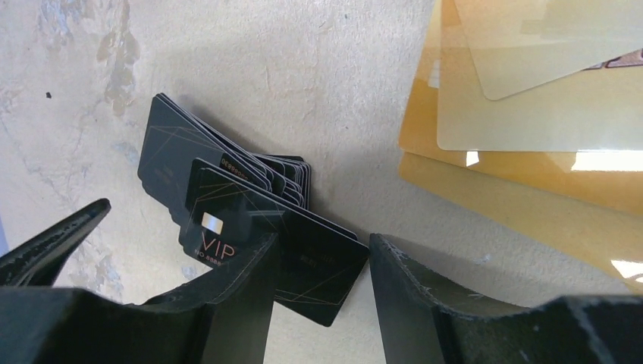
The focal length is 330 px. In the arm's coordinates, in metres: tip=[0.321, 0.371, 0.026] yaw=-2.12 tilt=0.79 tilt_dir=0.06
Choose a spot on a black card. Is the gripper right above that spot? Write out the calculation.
Black card: pixel (324, 257)
Going straight down, the gripper lands at: (323, 244)
Error right in the image ≈ 0.003 m
Error up in the image ≈ -0.004 m
Image right, in the arm's axes = (cos(yaw), sin(yaw)) = (cos(-2.12), sin(-2.12)) = (-0.522, -0.853)
Image up, in the arm's axes = (-sin(yaw), cos(yaw)) = (0.853, -0.522)
Move = error right × image right + error up × image up = 0.003 × (-0.522, -0.853) + (-0.004) × (0.853, -0.522) = (-0.005, 0.000) m
Target = tip + move = (0.321, 0.371) + (-0.005, 0.000) = (0.316, 0.371) m
Length of the move = √((-0.005)² + 0.000²) = 0.005 m
Lined up (within 0.02 m)? 0.005 < 0.02, so yes
